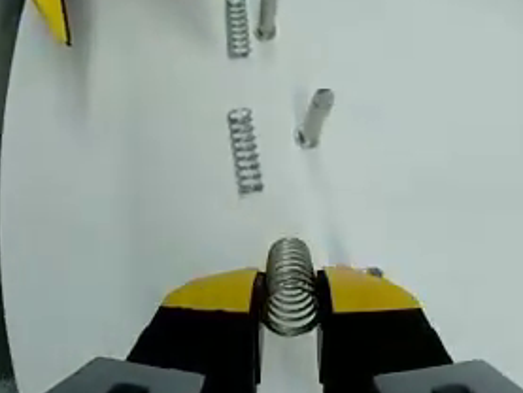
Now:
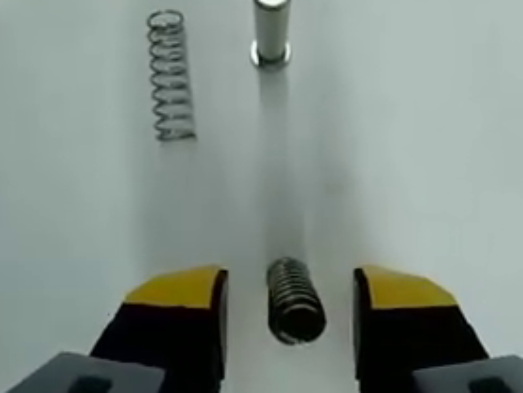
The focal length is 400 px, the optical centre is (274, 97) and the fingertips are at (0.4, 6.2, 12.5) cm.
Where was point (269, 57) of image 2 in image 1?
[310, 138]
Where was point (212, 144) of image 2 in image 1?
[273, 196]
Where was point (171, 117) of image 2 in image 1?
[249, 177]
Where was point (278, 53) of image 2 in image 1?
[315, 135]
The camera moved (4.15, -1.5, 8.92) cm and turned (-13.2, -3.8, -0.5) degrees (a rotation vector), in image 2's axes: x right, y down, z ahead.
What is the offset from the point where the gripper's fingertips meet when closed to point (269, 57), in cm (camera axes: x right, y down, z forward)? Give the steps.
Same point in image 1: (310, 138)
Lens distortion: small
Corrected for the turn = (310, 138) rotated by (13.2, 3.8, 0.5) degrees = (337, 46)
Shift in x = 337 − 269 = 68 px
Pixels from centre = 337 − 274 = 63 px
Depth = (focal length × move right − pixels from centre × move ahead) ÷ shift = (400 × 4.15 − 63 × 8.92) ÷ 68 = (1660 − 561.96) ÷ 68 = 1098.04 ÷ 68 = 16.1 cm
Right of the camera = (x − centre x) × depth ÷ focal length = (269 − 274) × 16.1 ÷ 400 = -0.2 cm
Down from the camera = (y − centre y) × depth ÷ focal length = (57 − 97) × 16.1 ÷ 400 = -1.6 cm
From the fingertips = (right, down, depth) − fingertips = (-0.2, -1.6, 16.1) − (0.4, 6.2, 12.5) = (-0.6, -7.8, 3.6) cm
Between the fingers? no
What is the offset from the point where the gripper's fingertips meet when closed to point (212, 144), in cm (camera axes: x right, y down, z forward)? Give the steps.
Same point in image 1: (273, 196)
Lens distortion: small
Corrected for the turn = (273, 196) rotated by (13.2, 3.8, 0.5) degrees = (299, 102)
Shift in x = 299 − 212 = 87 px
Pixels from centre = 299 − 274 = 25 px
Depth = (focal length × move right − pixels from centre × move ahead) ÷ shift = (400 × 4.15 − 25 × 8.92) ÷ 87 = (1660 − 223) ÷ 87 = 1437 ÷ 87 = 16.5 cm
Right of the camera = (x − centre x) × depth ÷ focal length = (212 − 274) × 16.5 ÷ 400 = -2.6 cm
Down from the camera = (y − centre y) × depth ÷ focal length = (144 − 97) × 16.5 ÷ 400 = 1.9 cm
From the fingertips = (right, down, depth) − fingertips = (-2.6, 1.9, 16.5) − (0.4, 6.2, 12.5) = (-3.0, -4.3, 4.0) cm
Between the fingers? no
